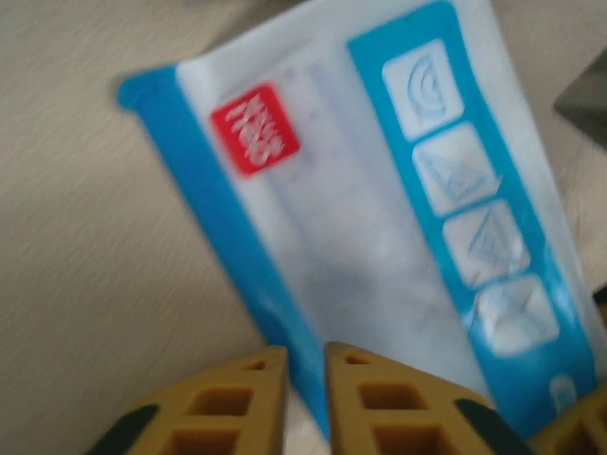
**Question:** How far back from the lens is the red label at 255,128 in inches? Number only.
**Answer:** 3.5

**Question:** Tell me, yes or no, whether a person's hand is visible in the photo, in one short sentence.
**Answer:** No, there is no person's hand in view.

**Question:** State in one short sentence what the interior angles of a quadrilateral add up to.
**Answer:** The interior angles of a quadrilateral add up to 360 degrees.

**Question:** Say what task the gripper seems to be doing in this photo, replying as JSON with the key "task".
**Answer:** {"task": "reaching toward a blue and white packet lying on a pale surface"}

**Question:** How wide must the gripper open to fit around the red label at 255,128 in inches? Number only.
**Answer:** 0.7

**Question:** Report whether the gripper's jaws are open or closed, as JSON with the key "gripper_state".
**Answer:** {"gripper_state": "closed"}

